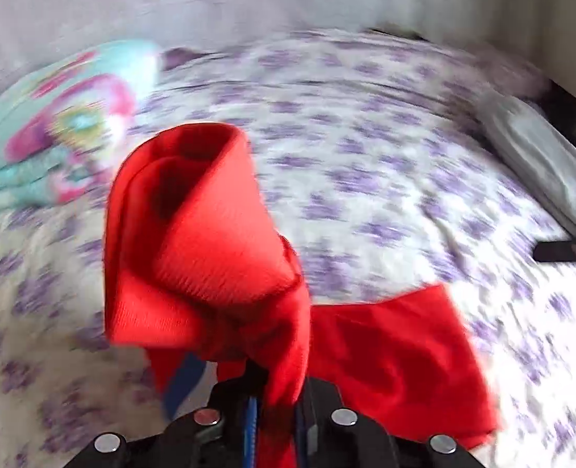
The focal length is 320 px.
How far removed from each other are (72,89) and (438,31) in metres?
0.777

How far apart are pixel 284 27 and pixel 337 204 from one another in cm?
48.6

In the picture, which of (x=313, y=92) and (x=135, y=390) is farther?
(x=313, y=92)

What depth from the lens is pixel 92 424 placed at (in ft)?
0.594

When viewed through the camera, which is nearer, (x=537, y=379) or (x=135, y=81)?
(x=537, y=379)

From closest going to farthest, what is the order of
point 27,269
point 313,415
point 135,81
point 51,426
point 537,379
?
point 313,415 → point 51,426 → point 537,379 → point 27,269 → point 135,81

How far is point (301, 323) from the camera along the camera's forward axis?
8.7 centimetres

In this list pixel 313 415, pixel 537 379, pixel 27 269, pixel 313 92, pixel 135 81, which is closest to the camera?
pixel 313 415

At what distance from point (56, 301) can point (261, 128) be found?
0.394 m

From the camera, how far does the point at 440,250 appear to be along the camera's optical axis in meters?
0.339

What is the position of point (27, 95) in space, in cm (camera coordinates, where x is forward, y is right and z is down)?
(40.2, -46.6, -27.9)

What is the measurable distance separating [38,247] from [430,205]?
1.636 ft

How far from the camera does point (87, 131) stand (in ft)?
1.112

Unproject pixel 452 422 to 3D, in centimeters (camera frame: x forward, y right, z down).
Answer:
(17.9, 12.2, 13.1)

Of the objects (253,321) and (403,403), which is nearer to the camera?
(253,321)

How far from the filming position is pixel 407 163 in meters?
0.458

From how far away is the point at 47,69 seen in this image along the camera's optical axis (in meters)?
0.475

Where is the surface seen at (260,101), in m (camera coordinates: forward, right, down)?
(0.562, -0.048, -0.249)

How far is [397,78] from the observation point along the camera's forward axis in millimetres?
586

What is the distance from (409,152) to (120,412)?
0.513m

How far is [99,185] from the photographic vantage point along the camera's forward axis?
1.223 feet

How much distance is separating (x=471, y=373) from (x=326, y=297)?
148 millimetres

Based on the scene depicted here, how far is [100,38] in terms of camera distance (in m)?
0.534
